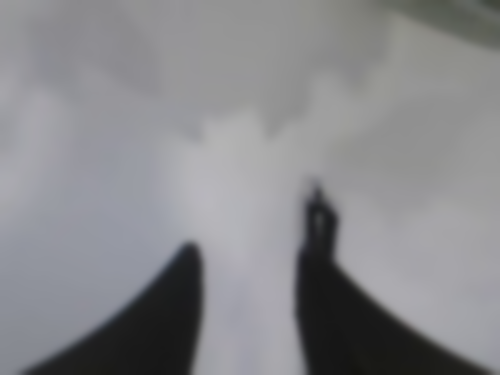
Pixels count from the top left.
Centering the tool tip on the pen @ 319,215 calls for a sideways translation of 4 centimeters to the right.
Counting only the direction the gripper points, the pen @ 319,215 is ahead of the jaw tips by 7 centimeters.
